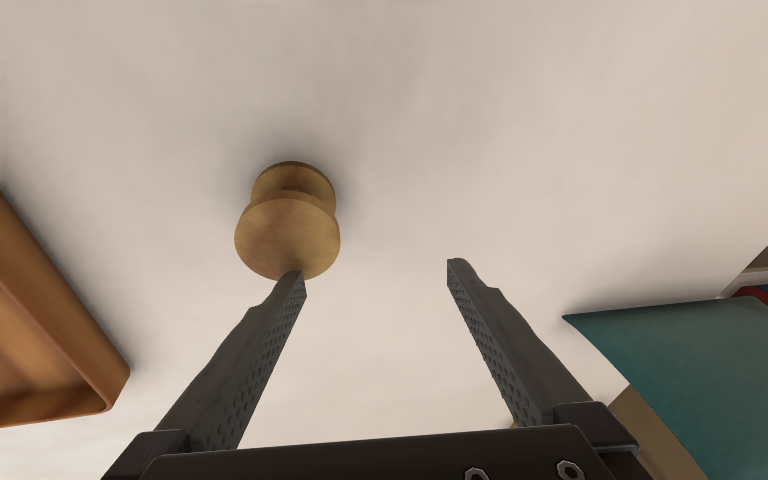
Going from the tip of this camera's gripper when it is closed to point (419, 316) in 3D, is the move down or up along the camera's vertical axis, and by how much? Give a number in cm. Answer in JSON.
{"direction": "down", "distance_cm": 5.8}

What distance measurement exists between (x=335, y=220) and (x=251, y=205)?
4.4cm

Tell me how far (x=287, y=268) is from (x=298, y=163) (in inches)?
2.72

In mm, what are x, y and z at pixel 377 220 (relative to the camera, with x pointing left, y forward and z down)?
(5, 229, -15)

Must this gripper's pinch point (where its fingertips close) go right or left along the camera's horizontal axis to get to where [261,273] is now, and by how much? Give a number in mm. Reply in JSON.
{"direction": "left", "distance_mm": 66}

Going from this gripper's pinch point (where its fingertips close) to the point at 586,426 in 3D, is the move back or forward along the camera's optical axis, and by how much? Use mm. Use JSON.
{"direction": "back", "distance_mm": 103}

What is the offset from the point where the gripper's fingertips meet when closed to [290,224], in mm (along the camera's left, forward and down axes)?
(44, -14, -30)

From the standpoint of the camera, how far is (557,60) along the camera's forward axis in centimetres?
18.6

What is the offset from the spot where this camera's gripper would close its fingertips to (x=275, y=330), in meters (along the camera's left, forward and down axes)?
(0.039, -0.050, 0.015)

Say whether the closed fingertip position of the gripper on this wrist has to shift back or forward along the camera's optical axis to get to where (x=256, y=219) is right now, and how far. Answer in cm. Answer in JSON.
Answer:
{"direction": "back", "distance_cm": 1.8}

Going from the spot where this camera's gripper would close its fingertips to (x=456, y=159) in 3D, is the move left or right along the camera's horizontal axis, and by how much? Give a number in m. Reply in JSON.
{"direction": "right", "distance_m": 0.057}

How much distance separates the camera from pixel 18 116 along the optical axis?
15.2 centimetres

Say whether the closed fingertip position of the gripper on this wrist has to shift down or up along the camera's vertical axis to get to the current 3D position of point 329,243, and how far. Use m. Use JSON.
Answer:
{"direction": "up", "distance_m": 0.020}

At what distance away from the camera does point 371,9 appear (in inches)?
6.07

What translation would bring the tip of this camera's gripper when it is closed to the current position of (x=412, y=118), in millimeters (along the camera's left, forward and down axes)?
(-23, 23, -101)

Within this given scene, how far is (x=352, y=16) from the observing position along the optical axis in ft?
0.507

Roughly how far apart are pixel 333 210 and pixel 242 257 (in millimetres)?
69

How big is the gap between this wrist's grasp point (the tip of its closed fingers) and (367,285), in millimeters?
102

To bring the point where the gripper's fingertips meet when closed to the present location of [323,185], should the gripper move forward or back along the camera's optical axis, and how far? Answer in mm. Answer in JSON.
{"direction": "forward", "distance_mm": 27}

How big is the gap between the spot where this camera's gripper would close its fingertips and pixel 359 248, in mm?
77
